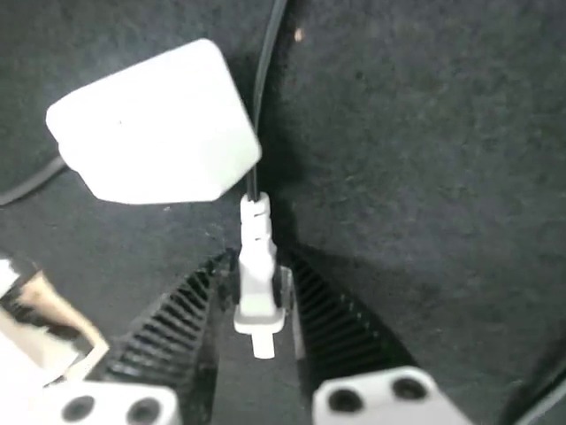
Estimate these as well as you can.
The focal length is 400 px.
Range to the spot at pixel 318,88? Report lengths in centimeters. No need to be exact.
About 9cm.
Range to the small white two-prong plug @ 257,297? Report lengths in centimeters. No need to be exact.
About 12cm.
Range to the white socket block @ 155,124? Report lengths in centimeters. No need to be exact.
About 8cm.
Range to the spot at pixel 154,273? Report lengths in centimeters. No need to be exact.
About 15cm.
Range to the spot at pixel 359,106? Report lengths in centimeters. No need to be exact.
About 9cm.
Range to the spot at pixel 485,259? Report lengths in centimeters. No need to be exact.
About 11cm.
